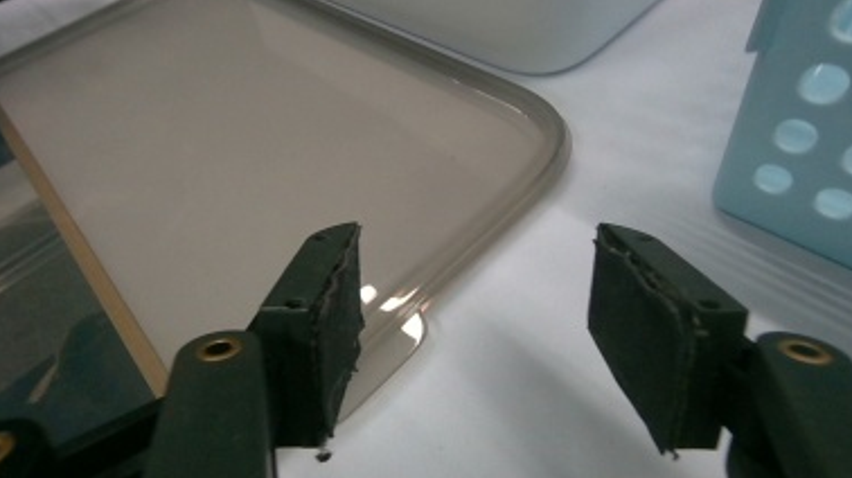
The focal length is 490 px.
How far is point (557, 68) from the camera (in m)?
0.208
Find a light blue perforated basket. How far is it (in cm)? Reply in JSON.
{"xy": [837, 127], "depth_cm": 11.2}
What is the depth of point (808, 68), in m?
0.108
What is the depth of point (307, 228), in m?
0.176
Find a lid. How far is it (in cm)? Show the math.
Location: (237, 147)
Edges: (95, 283), (467, 65)
Apparent span = √((467 − 95)² + (283 − 65)²) = 431 px
True span ≈ 17.0 cm
Distance = focal length × true span / apparent span = 490 × 17.0 / 431 = 19.3 cm
